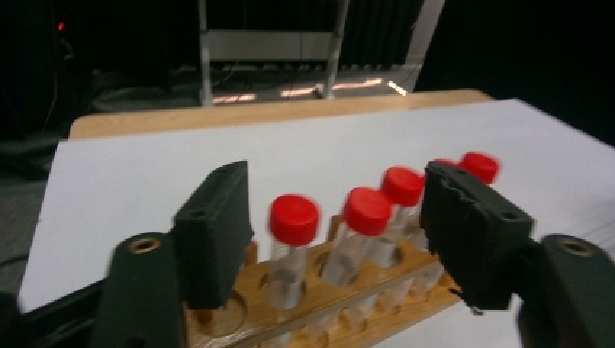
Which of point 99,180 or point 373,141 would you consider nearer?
point 99,180

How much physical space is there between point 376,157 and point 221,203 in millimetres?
358

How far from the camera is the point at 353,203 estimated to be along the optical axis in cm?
13.3

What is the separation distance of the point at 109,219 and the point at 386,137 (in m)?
0.357

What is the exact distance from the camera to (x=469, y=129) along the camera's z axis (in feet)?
1.698

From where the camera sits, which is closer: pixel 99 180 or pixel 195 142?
pixel 99 180

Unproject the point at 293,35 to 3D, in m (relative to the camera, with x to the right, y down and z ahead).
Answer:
(-0.077, -0.757, 1.707)

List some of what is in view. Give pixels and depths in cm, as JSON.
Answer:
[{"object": "wooden rack", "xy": [319, 308], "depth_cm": 14.6}]

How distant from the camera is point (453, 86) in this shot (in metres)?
1.550

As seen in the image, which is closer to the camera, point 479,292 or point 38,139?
point 479,292

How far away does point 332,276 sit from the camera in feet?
0.504

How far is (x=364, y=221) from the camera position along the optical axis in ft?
0.426

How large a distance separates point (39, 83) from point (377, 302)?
4.777ft

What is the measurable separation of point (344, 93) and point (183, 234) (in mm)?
2143

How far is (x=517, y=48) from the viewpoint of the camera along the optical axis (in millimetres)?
1222

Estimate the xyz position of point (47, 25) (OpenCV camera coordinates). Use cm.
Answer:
(-89.6, -51.4, 107.5)

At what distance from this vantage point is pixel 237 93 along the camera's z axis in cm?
189.8

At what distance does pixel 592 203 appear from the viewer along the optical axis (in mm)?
397
